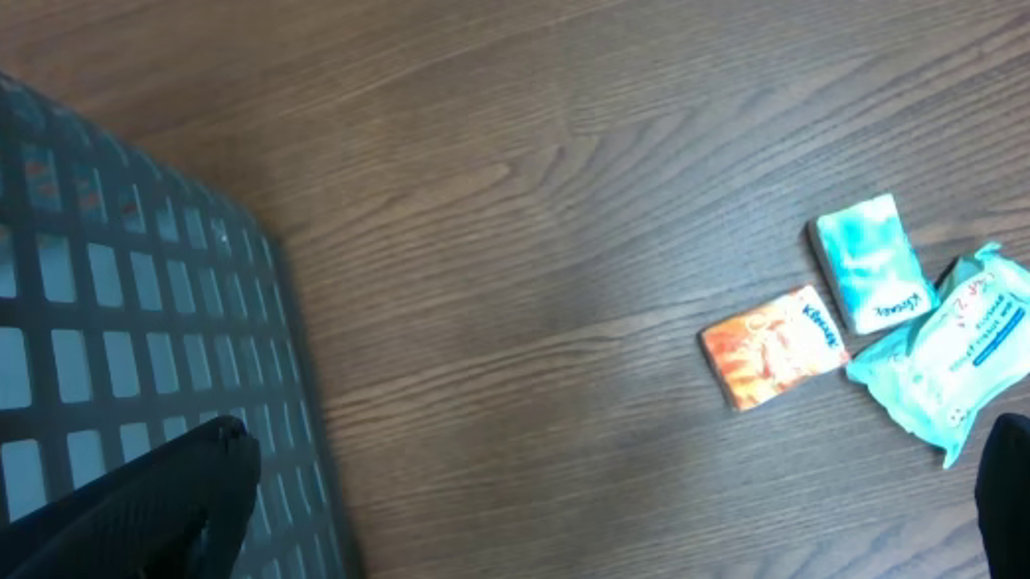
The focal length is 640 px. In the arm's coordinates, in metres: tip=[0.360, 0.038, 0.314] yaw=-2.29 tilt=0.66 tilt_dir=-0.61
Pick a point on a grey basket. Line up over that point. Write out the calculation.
Grey basket: at (135, 336)
Going straight down, the gripper lands at: (638, 378)
Gap right in the image ~ -0.197 m
Gap up in the image ~ 0.020 m
Image right, in the arm's axes = (cos(yaw), sin(yaw)) = (cos(-2.29), sin(-2.29)) = (-0.659, -0.752)
Image up, in the arm's axes = (-sin(yaw), cos(yaw)) = (0.752, -0.659)
Move = gap right * image right + gap up * image up = -0.197 * (-0.659, -0.752) + 0.020 * (0.752, -0.659) = (0.145, 0.135) m
Target = tip + move = (0.360, 0.038) + (0.145, 0.135) = (0.505, 0.173) m
Length of the move = sqrt(0.145**2 + 0.135**2) = 0.198 m
Lined up before the move (within 0.02 m)? 0.198 >= 0.02, so no
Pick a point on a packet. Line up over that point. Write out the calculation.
Packet: at (944, 364)
Going straight down, the gripper lands at: (638, 378)
Gap right in the image ~ 0.177 m
Gap up in the image ~ 0.010 m
Image right, in the arm's axes = (cos(yaw), sin(yaw)) = (cos(-2.29), sin(-2.29)) = (-0.659, -0.752)
Image up, in the arm's axes = (-sin(yaw), cos(yaw)) = (0.752, -0.659)
Move = gap right * image right + gap up * image up = 0.177 * (-0.659, -0.752) + 0.010 * (0.752, -0.659) = (-0.109, -0.140) m
Target = tip + move = (0.360, 0.038) + (-0.109, -0.140) = (0.251, -0.102) m
Length of the move = sqrt((-0.109)**2 + (-0.140)**2) = 0.177 m
Lined up before the move (within 0.02 m)? 0.177 >= 0.02, so no
